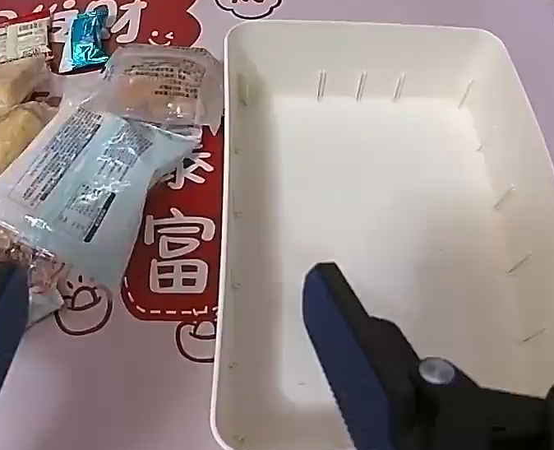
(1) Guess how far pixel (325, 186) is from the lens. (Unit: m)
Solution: 0.414 metres.
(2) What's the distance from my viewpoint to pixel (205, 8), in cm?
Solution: Roughly 50.9 centimetres from the viewpoint.
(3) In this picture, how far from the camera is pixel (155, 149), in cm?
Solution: 38.6 centimetres from the camera.
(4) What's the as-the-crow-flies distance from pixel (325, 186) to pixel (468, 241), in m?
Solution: approx 0.131 metres
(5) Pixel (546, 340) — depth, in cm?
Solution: 33.2 centimetres, roughly.
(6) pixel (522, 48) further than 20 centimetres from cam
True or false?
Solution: True.
